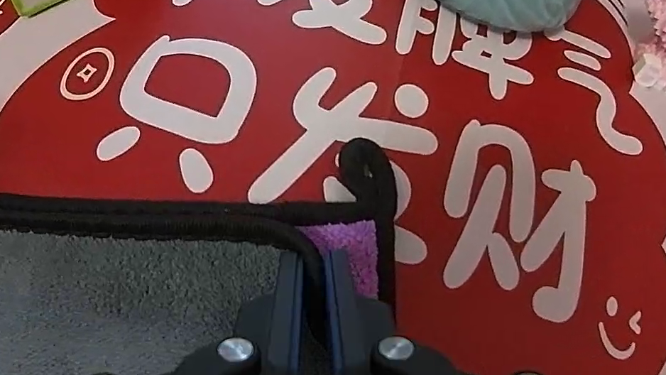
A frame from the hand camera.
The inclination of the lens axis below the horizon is 65°.
